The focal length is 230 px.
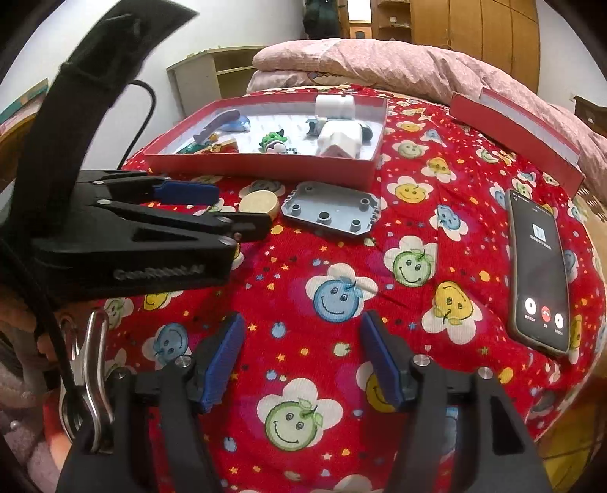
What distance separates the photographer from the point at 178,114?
1229 millimetres

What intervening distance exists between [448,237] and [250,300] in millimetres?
140

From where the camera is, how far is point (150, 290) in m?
0.070

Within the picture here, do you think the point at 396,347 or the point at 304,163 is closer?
the point at 396,347

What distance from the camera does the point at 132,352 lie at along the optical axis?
117 mm

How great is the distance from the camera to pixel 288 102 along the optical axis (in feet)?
0.953

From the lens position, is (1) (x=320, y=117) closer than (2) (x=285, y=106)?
Yes

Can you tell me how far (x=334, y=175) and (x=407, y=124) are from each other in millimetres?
187

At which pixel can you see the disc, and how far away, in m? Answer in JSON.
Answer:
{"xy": [259, 203], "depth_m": 0.170}

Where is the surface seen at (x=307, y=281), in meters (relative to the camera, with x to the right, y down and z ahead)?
(0.002, 0.017, 0.141)

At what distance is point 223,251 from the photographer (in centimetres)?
8.7

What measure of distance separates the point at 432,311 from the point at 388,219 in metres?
0.075

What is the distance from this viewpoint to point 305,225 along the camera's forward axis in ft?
0.548

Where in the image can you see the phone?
[539, 266]

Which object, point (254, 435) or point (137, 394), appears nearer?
point (137, 394)

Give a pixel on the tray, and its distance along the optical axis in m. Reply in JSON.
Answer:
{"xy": [266, 167], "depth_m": 0.189}

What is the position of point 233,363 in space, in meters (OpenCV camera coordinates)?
(-0.032, 0.049, 0.094)

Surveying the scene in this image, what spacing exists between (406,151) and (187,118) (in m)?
0.311

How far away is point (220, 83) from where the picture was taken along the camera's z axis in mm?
1142

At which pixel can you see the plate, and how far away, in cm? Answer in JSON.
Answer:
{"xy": [330, 212], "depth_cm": 16.6}

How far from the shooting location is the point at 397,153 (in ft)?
0.706
